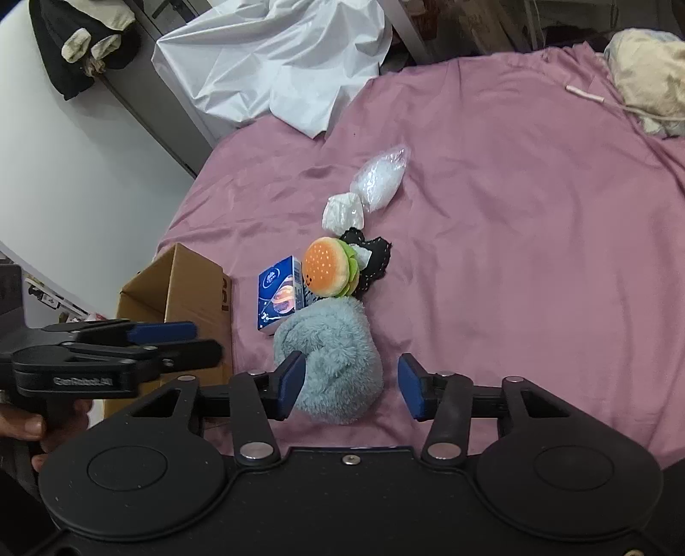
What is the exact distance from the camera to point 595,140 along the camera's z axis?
27.2 cm

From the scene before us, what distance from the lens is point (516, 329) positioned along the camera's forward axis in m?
0.225

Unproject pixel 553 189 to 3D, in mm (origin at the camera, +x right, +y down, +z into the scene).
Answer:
(207, -95, 270)

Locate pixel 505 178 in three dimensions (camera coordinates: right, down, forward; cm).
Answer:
(16.3, -11.0, 29.9)

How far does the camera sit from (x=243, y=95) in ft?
2.222

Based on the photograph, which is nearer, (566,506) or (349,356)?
(566,506)

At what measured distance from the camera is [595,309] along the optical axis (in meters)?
0.201

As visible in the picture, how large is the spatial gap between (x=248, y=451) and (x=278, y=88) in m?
0.774

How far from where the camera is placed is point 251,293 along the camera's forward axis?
38.0cm

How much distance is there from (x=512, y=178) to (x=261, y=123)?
56.0cm

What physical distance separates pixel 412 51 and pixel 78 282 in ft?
5.198

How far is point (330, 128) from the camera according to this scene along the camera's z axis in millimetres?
479

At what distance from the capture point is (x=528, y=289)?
0.775 feet

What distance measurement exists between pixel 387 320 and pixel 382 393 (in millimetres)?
63

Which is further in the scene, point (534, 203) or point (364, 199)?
point (364, 199)

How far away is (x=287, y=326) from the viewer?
0.245m

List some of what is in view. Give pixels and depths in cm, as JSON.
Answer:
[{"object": "bed", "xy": [514, 257], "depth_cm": 25.4}, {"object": "grey fluffy slipper", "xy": [332, 359], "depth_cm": 20.9}, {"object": "burger plush", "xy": [330, 273], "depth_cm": 26.8}]

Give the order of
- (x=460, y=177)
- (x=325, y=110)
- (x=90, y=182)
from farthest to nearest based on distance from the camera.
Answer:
(x=90, y=182), (x=325, y=110), (x=460, y=177)
